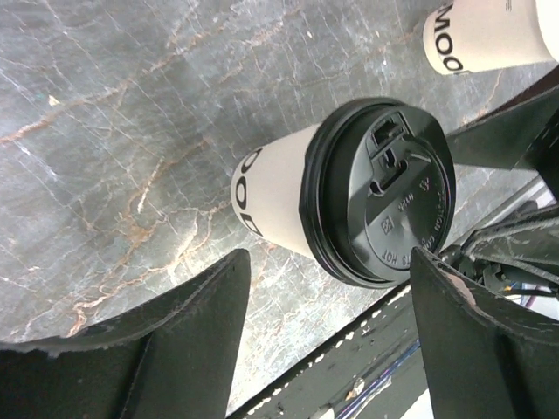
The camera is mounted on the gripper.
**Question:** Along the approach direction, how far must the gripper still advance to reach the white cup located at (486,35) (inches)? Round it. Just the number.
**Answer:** 9

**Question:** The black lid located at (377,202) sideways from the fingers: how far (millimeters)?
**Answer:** right 21

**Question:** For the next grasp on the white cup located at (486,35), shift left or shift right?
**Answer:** right

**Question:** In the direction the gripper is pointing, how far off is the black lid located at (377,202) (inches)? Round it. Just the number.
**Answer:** 1

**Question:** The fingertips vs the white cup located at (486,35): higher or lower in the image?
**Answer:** lower

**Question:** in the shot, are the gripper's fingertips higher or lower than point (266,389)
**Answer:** higher

